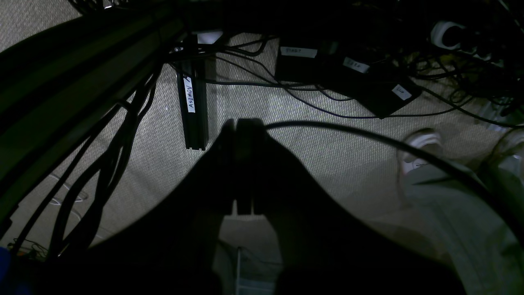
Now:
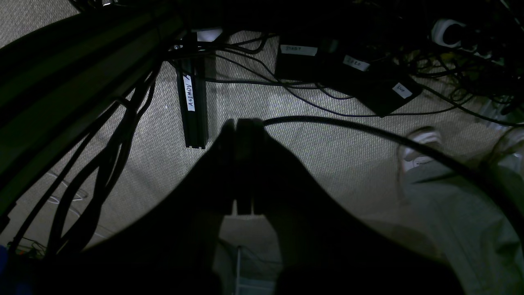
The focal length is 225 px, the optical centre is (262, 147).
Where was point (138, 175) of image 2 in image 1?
[138, 176]
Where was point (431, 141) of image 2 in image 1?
[430, 142]
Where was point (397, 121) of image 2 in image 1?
[397, 122]
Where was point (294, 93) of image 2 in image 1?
[294, 95]
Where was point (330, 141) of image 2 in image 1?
[329, 143]
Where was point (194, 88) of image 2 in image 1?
[194, 90]
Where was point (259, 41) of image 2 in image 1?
[259, 43]
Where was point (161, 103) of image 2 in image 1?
[161, 104]
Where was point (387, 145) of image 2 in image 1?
[387, 147]
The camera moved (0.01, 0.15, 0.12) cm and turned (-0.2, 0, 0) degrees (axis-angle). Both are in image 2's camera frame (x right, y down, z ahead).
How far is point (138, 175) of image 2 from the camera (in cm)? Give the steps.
Match in image 1: (138, 176)
Lens distortion: small
Without the rotation = (138, 176) rotated by (0.2, 0, 0) degrees = (138, 175)
Parallax in x = 138 - 138 = 0 px, too small to triangulate
Depth by eye ≈ 82.3 cm
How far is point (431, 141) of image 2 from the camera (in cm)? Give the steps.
Match in image 1: (430, 142)
Lens distortion: small
Without the rotation = (430, 142) rotated by (0.2, 0, 0) degrees = (430, 141)
Parallax in x = 430 - 431 = -1 px, too small to triangulate
Depth by eye ≈ 69.0 cm
